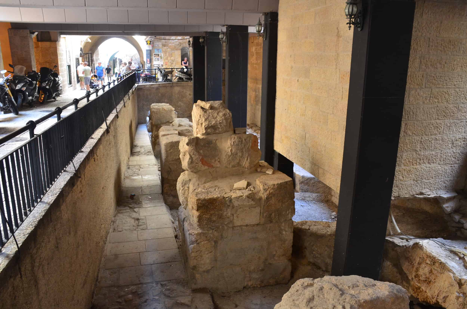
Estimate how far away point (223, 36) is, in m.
8.77
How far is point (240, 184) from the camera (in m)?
4.68
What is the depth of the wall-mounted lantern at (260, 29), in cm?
620.3
